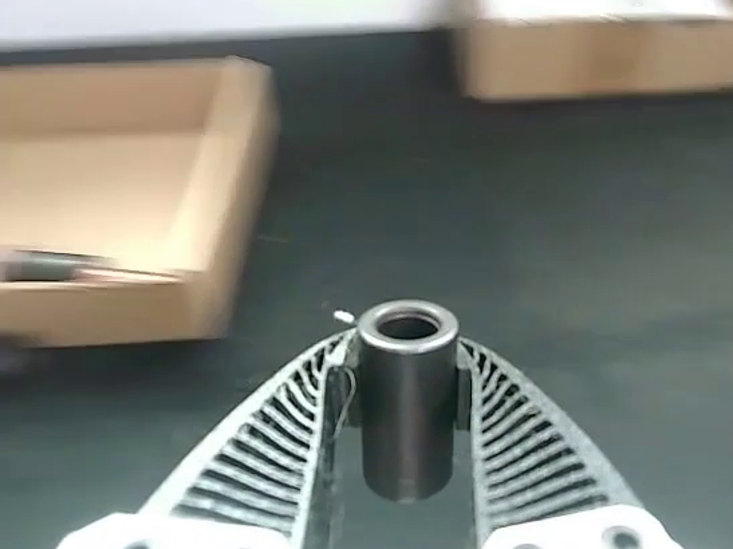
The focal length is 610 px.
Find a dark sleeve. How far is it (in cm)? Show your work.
Location: (406, 413)
Opposite edges: (406, 300), (406, 501)
Size in pixels = 501 - 300 = 201 px
Physical size ≈ 4.2 cm
Distance from the camera = focal length × physical size / size in pixels = 610 × 4.2 / 201 = 12.7 cm
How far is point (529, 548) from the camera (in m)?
0.076
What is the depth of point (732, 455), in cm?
22.2
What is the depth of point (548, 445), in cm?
10.1
